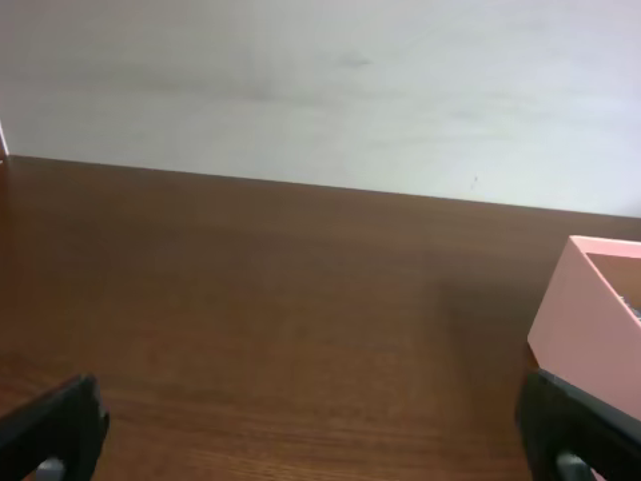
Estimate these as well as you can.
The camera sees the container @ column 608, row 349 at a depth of 25.8 cm.
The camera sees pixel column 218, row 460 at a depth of 25.8 cm.
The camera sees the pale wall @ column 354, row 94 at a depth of 56.1 cm.
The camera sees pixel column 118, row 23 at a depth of 54.8 cm.
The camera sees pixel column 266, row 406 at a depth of 29.4 cm.
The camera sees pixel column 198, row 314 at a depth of 37.2 cm.
